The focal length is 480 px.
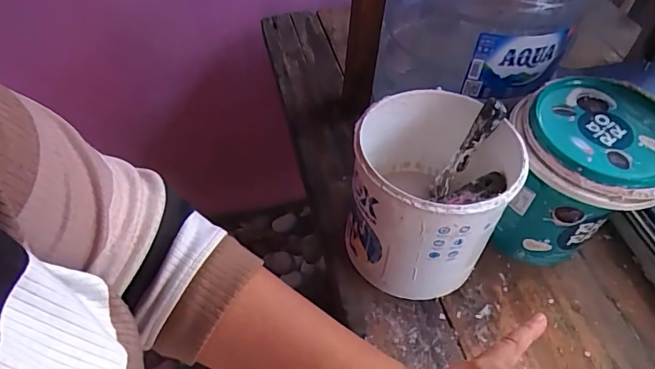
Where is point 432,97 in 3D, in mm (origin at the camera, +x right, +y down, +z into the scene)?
(120, -99, 547)

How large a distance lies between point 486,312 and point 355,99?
0.353 m

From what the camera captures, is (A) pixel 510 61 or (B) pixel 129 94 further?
(B) pixel 129 94

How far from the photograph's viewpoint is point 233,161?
4.041 feet

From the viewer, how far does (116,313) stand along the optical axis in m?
0.268

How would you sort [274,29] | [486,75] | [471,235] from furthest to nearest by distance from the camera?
[274,29]
[486,75]
[471,235]

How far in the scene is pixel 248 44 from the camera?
1.009 metres

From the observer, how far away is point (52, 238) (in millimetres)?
263

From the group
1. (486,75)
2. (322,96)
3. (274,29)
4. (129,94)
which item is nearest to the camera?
(486,75)

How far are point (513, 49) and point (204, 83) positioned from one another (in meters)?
0.769

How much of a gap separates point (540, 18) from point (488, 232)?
0.247 m

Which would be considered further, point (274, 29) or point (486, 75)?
point (274, 29)

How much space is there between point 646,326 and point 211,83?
3.085 feet

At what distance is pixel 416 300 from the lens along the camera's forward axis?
57.1cm

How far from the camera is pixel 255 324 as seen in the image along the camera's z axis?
31.2cm

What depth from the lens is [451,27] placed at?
2.036 ft

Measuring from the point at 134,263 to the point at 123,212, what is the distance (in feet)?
0.109

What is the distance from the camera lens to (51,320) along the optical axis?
219 millimetres

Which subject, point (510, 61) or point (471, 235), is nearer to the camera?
point (471, 235)

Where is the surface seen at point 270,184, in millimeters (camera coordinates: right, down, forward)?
(-150, -1, 1254)

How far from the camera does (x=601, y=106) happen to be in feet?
1.771

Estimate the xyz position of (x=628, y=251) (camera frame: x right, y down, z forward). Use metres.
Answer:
(0.394, 0.088, 0.627)

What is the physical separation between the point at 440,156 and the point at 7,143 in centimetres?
48.0
